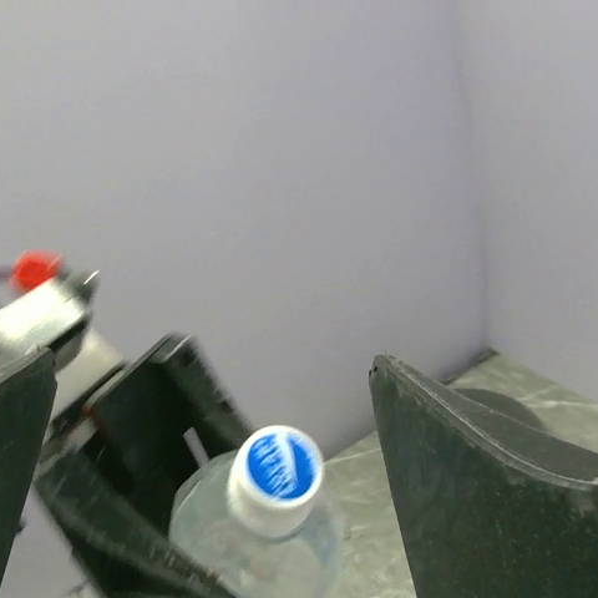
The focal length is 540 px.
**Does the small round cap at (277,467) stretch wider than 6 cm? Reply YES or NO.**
NO

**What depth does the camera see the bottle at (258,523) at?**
19.1 cm

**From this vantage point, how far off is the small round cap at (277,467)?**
18.6 cm

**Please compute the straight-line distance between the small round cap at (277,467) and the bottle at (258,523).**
2.3 cm

